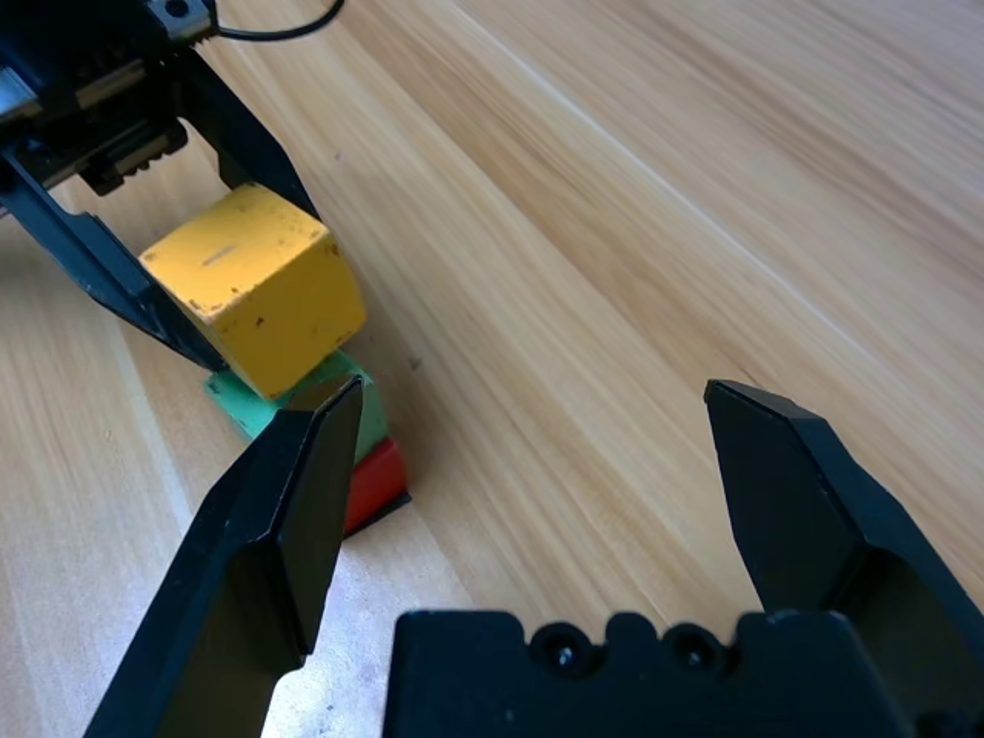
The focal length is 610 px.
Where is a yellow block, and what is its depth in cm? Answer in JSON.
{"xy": [257, 272], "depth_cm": 16.5}
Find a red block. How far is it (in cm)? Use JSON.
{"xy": [380, 475], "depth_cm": 23.7}
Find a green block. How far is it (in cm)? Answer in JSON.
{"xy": [243, 406], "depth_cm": 19.7}
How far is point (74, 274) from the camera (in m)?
0.171
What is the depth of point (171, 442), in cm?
27.2
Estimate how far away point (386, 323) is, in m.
0.308
